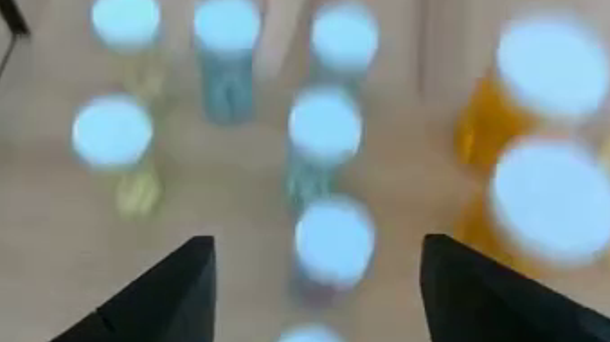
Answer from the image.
If one sentence says the yellowish bottle located at (114, 123) is not left of centre and another says the yellowish bottle located at (114, 123) is not right of centre, which sentence is correct, the second or the first?
The second.
Which horizontal direction in the image must a gripper holding the white cap located at (558, 200) go to deliver it to the yellowish bottle located at (114, 123), right or left?
Left.
Would shoving the white cap located at (558, 200) leftward bring it closer to the middle of the picture?
Yes.
